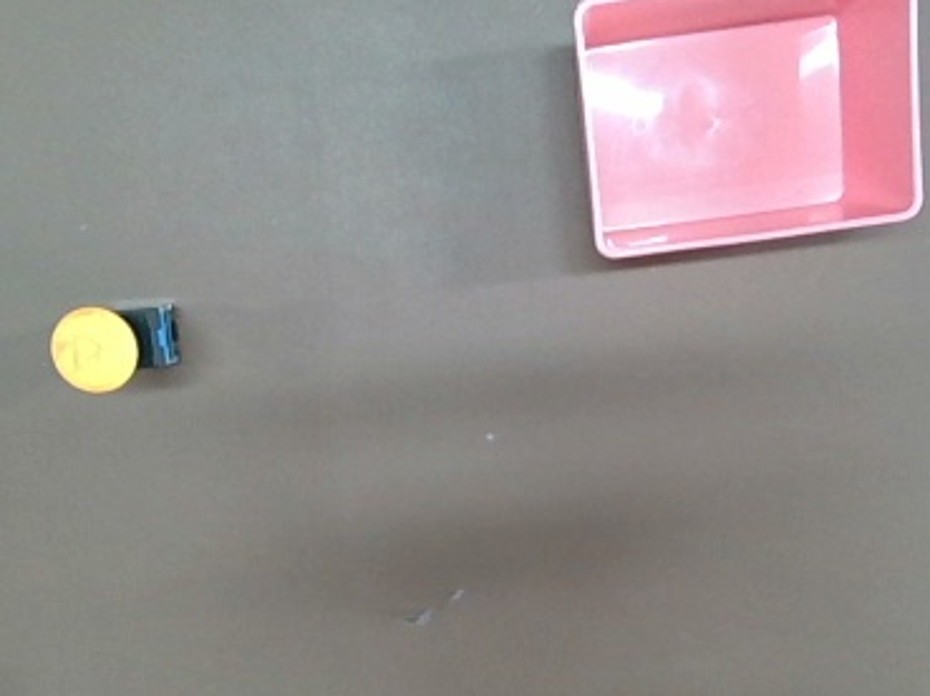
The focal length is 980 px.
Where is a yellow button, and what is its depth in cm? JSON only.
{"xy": [94, 356], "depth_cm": 44.1}
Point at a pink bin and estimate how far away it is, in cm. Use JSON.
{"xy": [749, 99], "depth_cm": 48.4}
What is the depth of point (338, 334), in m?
0.515
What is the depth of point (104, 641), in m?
0.560
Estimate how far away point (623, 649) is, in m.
0.557
